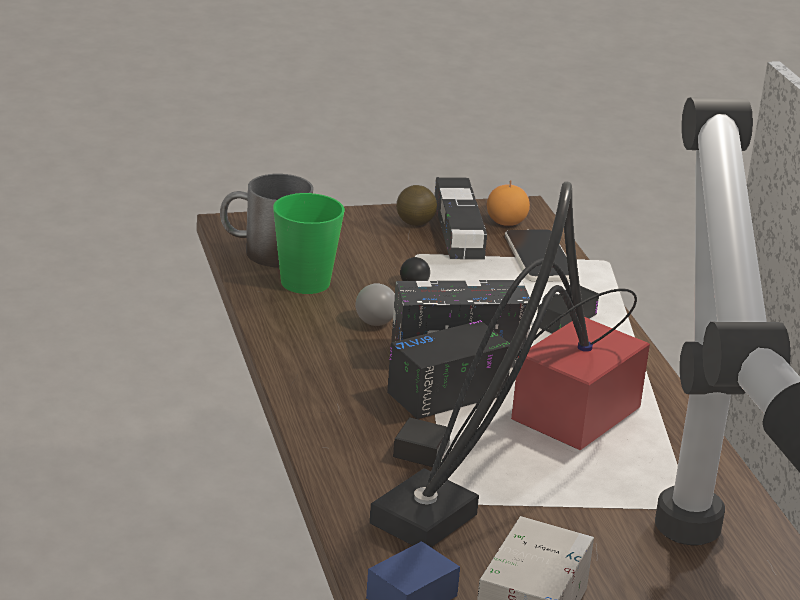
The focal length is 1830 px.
> Does the gap between the lens and the block at (419, 441) exceed 84 cm?
Yes.
> Camera-to-ball at (416, 205) range in centimeters?
252 cm.
> Which one's further back, the spot at pixel (549, 350) or the phone at (535, 249)?
The phone at (535, 249).
